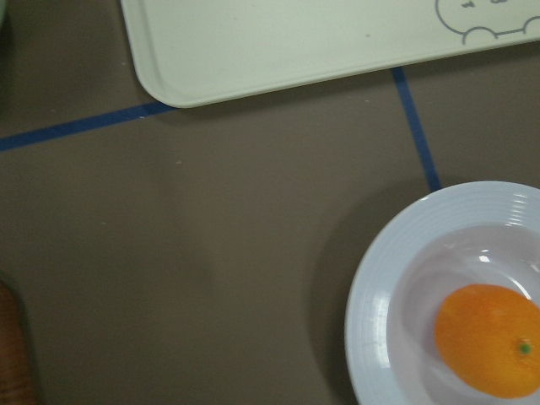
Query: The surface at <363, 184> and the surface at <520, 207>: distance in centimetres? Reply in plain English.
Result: Around 11.2 cm, point to point.
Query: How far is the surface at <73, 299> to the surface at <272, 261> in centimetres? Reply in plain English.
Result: Roughly 15.1 cm.
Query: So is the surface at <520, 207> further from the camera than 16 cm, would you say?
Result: yes
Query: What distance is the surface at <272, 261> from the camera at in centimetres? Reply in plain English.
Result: It's about 30.2 cm away.
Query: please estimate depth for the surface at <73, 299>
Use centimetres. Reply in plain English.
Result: Looks like 29.2 cm.
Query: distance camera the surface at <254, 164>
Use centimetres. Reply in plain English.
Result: Approximately 30.9 cm.
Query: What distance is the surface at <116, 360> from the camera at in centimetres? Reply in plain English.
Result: I'd say 28.8 cm.
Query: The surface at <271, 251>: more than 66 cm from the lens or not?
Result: no
